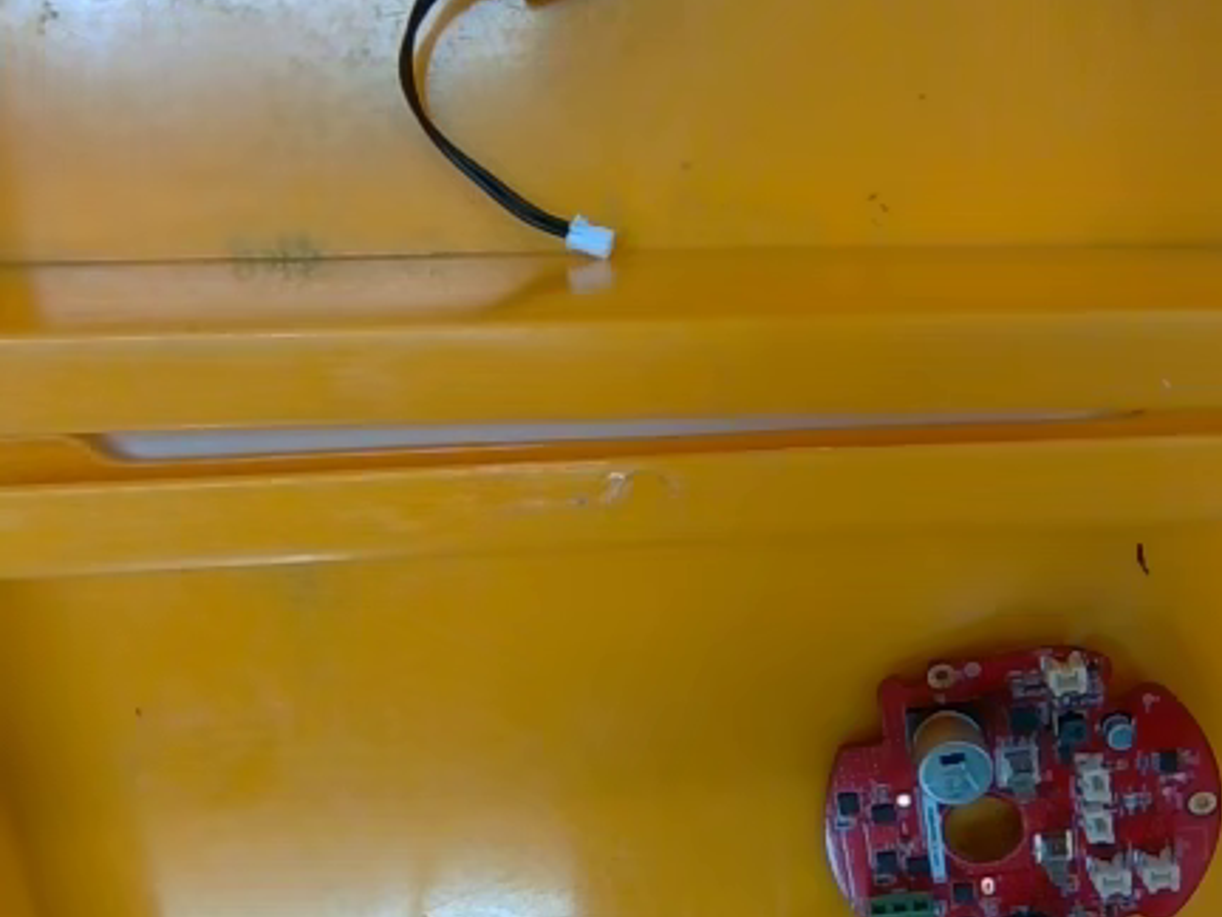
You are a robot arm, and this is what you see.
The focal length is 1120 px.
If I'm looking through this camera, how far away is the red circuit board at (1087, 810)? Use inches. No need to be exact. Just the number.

10

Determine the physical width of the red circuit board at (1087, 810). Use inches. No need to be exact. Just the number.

4

